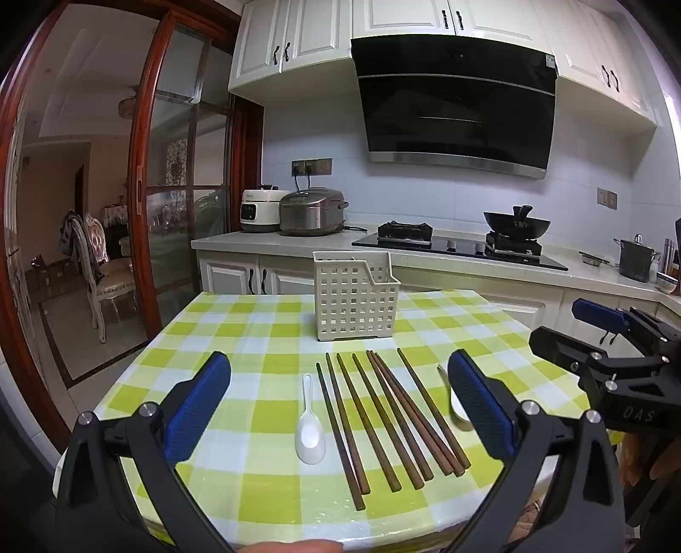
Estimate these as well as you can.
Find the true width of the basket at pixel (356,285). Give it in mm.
143 mm

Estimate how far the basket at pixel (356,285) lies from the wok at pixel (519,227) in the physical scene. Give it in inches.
29.4 in

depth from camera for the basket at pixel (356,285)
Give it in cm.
43.6 cm

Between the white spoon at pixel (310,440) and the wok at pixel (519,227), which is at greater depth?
the wok

